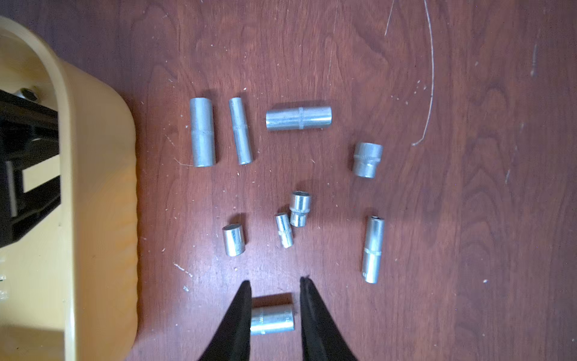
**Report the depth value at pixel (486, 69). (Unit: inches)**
Approx. 5.8in.

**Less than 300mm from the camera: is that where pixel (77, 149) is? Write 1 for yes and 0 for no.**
1

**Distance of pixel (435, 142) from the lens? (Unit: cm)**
Approx. 15.2cm.

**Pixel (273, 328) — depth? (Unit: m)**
Approx. 0.152m.

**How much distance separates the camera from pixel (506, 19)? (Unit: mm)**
Approx. 144mm.

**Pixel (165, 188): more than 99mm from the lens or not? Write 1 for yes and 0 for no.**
1

